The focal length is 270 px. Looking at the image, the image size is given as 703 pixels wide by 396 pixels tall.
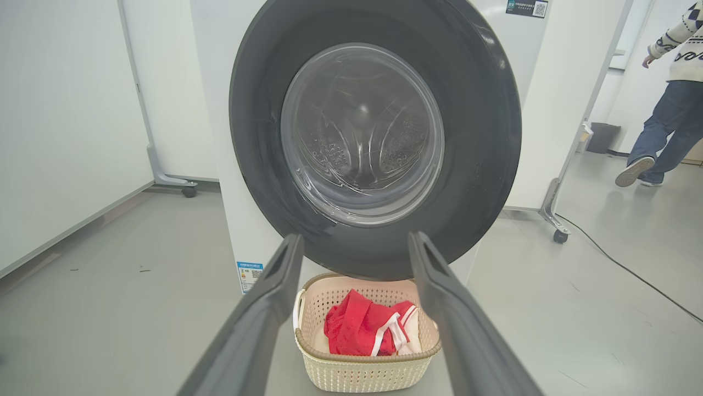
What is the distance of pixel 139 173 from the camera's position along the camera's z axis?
106.6 cm

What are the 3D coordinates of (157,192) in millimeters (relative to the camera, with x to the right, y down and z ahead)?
(-816, -85, 1107)

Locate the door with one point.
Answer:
(373, 132)

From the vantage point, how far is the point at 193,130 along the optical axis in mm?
1062

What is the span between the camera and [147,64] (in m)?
0.957

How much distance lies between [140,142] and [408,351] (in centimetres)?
122.3

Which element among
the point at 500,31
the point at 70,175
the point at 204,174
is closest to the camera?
the point at 500,31

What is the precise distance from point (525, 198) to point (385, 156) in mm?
975

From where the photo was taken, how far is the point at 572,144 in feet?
3.544

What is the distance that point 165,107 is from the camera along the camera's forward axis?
3.370 feet

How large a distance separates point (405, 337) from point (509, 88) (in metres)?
0.476

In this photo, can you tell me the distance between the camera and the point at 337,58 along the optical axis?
0.449m

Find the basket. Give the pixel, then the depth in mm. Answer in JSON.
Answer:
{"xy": [364, 372], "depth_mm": 486}

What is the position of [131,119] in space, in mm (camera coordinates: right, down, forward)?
(-842, -353, 991)

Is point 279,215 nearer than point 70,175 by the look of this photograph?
Yes

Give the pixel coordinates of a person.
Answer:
(667,110)

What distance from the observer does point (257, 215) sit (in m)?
0.602

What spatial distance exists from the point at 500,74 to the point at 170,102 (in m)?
1.154

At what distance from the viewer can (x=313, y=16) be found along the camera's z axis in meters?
0.391

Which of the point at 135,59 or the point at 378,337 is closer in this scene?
the point at 378,337
